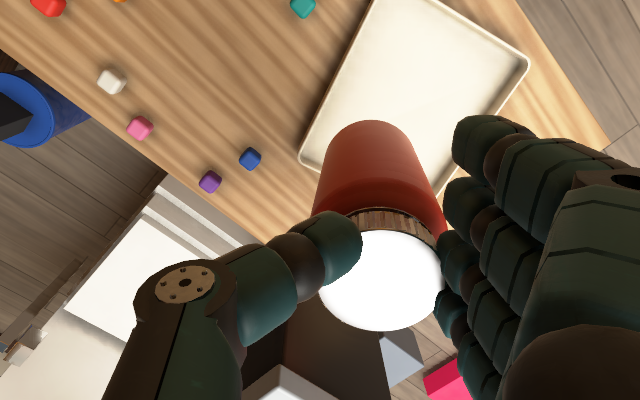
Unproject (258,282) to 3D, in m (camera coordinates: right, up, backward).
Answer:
(-0.021, -0.028, -0.122)

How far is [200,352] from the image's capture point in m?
0.09

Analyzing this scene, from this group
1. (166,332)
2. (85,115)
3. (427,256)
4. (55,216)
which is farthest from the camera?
(55,216)

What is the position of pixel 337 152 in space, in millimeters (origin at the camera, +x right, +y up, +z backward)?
(13, 36, -272)

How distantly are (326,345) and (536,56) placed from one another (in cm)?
47.6

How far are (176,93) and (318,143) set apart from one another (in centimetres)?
20.8

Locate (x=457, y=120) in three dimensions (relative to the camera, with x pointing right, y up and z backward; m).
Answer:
(0.198, 0.115, -0.519)

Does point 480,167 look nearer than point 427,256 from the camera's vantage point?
Yes

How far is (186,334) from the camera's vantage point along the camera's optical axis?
9.6cm

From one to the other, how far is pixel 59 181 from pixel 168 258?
31.07 inches

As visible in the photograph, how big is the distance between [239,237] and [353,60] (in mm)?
759

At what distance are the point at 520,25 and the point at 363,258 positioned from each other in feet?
1.48

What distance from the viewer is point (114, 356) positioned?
1105 millimetres

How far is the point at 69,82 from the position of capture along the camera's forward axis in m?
0.48

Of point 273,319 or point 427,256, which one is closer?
point 273,319

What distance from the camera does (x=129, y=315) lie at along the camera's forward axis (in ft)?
3.50

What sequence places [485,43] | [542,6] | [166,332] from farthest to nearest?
1. [542,6]
2. [485,43]
3. [166,332]

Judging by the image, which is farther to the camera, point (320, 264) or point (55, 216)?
point (55, 216)

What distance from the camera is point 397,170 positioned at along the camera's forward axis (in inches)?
8.46

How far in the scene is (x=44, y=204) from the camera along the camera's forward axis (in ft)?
4.79

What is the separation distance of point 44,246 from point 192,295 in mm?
1854

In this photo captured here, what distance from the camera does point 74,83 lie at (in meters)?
0.49

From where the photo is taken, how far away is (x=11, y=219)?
148.8 cm
